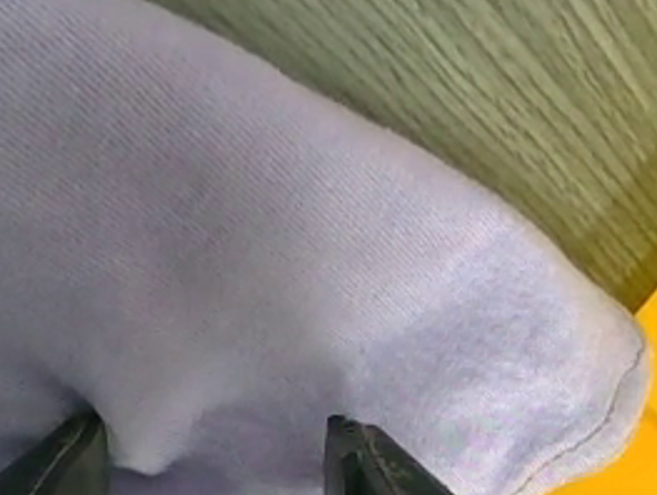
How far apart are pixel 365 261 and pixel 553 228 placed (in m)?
0.056

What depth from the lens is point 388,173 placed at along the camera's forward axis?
147 mm

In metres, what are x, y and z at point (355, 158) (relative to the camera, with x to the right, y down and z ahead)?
(0.004, -0.012, 0.143)

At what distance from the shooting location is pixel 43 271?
127 millimetres

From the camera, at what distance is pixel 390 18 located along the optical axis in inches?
5.84

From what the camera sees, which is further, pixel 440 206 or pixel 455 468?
pixel 455 468

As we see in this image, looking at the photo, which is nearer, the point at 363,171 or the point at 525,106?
the point at 363,171

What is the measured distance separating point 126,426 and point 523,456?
7.9cm

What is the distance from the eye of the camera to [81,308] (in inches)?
5.20

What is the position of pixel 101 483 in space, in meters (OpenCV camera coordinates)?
(-0.035, 0.036, 0.145)

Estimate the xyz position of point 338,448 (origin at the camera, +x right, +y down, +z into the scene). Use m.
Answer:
(0.001, 0.029, 0.139)

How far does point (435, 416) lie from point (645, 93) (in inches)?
2.85

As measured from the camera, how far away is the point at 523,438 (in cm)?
18.2

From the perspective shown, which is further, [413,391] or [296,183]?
[413,391]

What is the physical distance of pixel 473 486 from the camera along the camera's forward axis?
7.21 inches

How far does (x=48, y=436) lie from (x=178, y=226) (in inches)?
1.35

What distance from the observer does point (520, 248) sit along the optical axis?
0.535 ft

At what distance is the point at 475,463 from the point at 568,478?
0.027 meters

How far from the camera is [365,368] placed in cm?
16.0

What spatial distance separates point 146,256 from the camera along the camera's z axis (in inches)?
5.25
